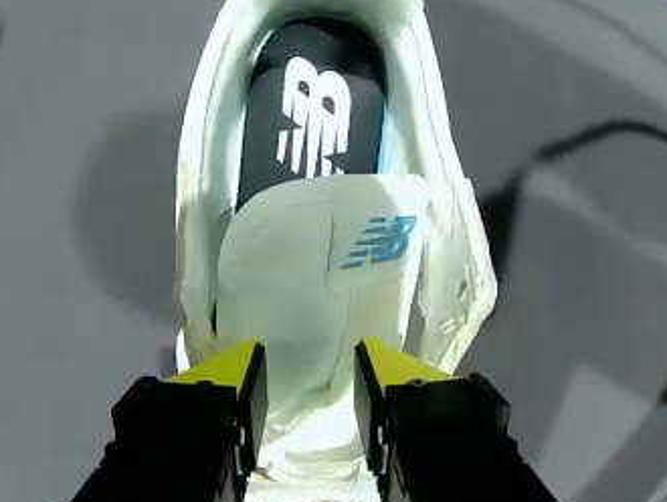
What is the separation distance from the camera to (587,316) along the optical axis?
236mm

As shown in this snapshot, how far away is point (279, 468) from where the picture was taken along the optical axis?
0.134 metres

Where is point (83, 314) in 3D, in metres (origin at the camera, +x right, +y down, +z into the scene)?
(-0.132, 0.038, 0.200)

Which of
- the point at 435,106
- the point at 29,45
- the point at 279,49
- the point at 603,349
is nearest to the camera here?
the point at 435,106

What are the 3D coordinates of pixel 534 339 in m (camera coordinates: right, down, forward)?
(0.118, 0.055, 0.231)

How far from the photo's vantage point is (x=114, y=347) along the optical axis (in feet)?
0.665

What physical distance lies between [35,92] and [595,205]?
34.4 centimetres

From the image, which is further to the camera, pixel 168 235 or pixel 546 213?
pixel 546 213

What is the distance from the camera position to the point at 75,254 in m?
0.198

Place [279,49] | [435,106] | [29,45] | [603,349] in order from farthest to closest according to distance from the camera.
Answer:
1. [603,349]
2. [29,45]
3. [279,49]
4. [435,106]

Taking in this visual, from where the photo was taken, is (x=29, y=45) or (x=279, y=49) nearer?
(x=279, y=49)

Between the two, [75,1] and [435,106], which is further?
[75,1]

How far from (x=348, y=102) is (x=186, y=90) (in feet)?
0.299

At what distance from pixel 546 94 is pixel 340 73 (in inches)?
5.61

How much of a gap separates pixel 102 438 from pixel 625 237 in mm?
343

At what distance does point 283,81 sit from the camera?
0.546 ft

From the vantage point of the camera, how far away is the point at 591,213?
233mm

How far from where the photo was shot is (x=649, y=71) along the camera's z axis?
0.238 m

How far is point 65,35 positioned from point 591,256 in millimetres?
344

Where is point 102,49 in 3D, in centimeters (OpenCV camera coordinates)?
(-12.9, -10.8, 19.3)

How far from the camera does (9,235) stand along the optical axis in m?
0.192

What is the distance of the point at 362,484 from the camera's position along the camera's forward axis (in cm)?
14.0

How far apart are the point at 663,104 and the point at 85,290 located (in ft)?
1.329
